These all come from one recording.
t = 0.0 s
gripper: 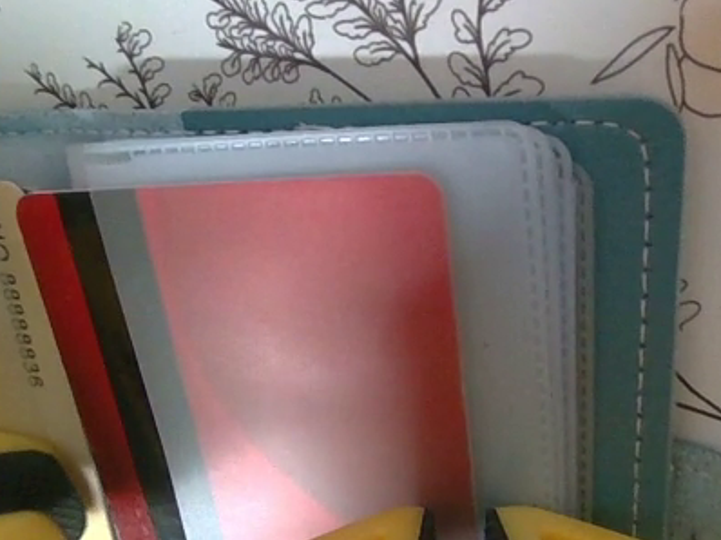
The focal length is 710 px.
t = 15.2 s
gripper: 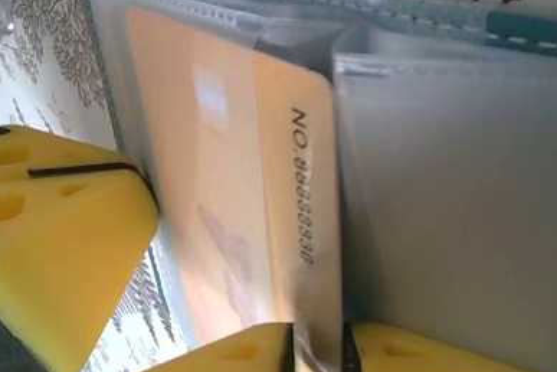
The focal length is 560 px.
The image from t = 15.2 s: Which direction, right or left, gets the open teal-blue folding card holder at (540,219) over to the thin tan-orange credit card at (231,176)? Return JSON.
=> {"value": "left"}
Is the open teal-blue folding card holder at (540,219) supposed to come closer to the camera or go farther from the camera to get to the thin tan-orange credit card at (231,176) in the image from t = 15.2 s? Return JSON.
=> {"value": "farther"}
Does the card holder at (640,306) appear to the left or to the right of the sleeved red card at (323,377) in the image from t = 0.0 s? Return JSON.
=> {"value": "right"}
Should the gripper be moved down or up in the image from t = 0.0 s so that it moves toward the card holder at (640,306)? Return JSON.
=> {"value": "up"}
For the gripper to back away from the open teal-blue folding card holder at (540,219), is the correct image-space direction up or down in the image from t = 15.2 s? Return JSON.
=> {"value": "down"}
